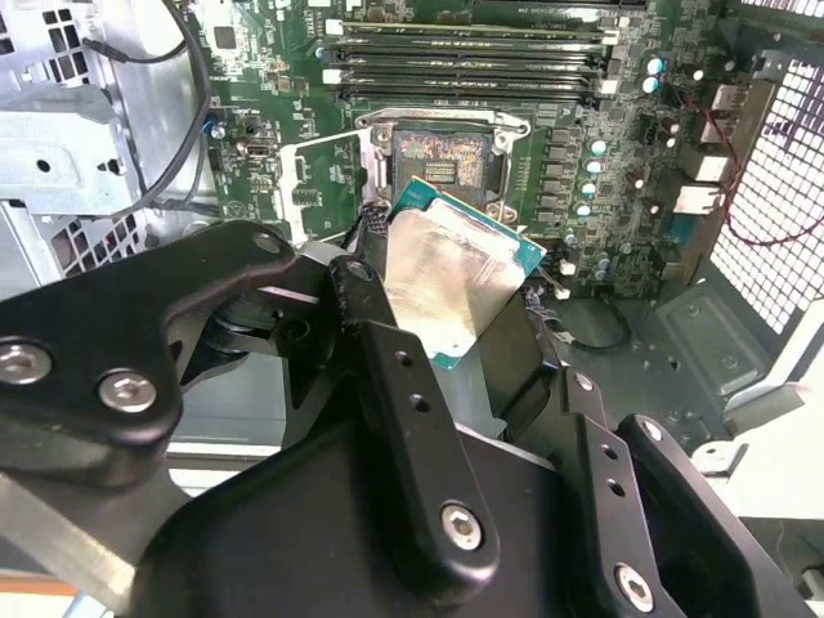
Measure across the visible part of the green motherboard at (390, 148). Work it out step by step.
Real size ~ 28.2 cm
Endpoints: (210, 148), (679, 148)
Size in pixels = 679 - 210 = 469 px
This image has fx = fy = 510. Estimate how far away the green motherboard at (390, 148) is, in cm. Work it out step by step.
Depth = focal length * real size / size in pixels = 510 * 28.2 / 469 = 30.7 cm
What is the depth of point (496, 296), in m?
0.146
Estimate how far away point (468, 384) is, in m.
0.298
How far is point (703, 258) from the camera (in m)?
0.309
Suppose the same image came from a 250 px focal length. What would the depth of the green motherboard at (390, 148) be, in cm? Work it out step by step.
Depth = focal length * real size / size in pixels = 250 * 28.2 / 469 = 15.0 cm
